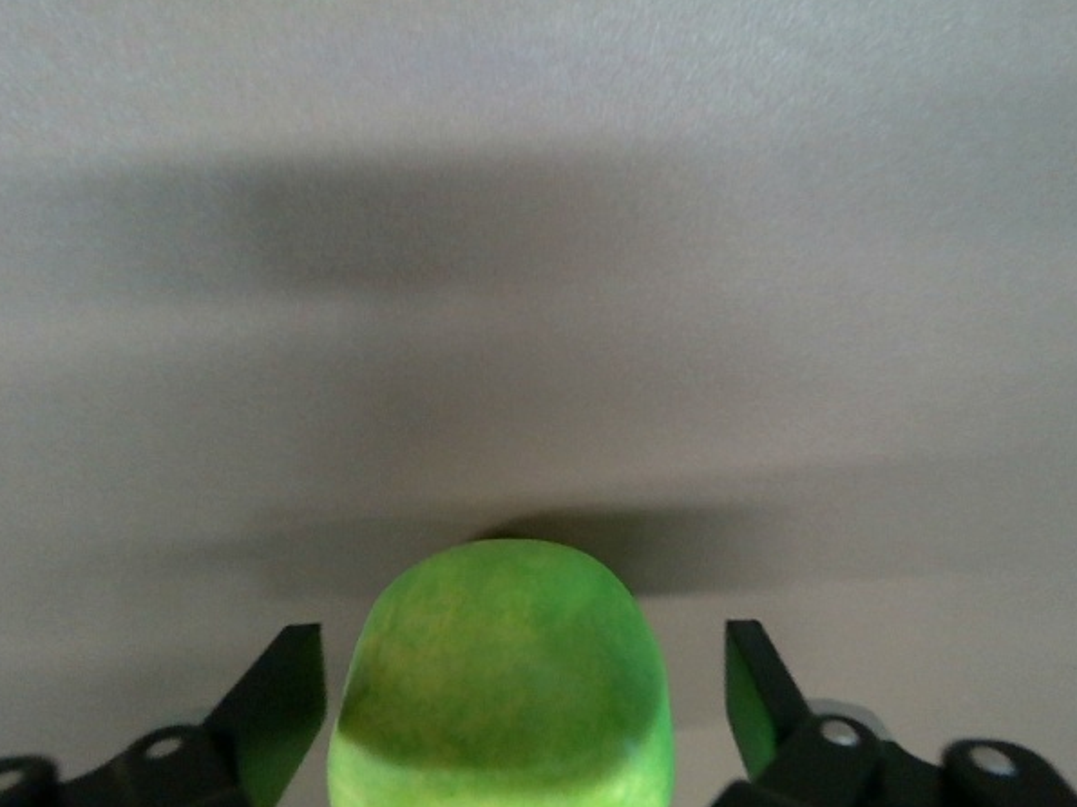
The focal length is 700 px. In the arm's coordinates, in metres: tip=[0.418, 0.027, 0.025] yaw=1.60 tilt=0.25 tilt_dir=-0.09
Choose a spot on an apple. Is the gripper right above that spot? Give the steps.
Apple: pixel (505, 679)
Where the gripper would land: (524, 637)
Error right in the image: about -0.002 m
Error up in the image: about 0.014 m, after correcting for the viewing angle (in raw pixels, the point is below the landing spot)
Image right, in the arm's axes = (cos(yaw), sin(yaw)) = (cos(1.60), sin(1.60)) = (-0.029, 1.000)
Image up, in the arm's axes = (-sin(yaw), cos(yaw)) = (-1.000, -0.029)
Move = error right * image right + error up * image up = -0.002 * (-0.029, 1.000) + 0.014 * (-1.000, -0.029) = (-0.014, -0.002) m
Goal = tip + move = (0.418, 0.027) + (-0.014, -0.002) = (0.404, 0.025) m
Length of the move = sqrt((-0.014)^2 + (-0.002)^2) = 0.014 m
Lined up (within 0.02 m)? 0.014 < 0.02, so yes
